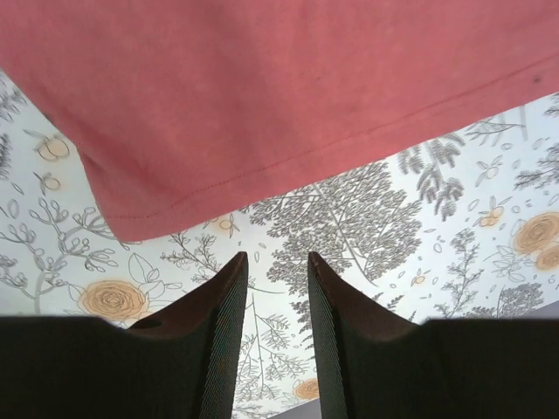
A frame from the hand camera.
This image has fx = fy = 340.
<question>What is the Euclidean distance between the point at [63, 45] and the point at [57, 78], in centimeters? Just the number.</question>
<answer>1.4</answer>
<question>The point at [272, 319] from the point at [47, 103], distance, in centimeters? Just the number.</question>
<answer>19.5</answer>
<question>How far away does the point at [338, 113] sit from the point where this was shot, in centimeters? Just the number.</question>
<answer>16.9</answer>
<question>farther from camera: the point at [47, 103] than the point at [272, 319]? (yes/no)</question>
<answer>No.</answer>
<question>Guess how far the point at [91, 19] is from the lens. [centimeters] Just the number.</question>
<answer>12.9</answer>
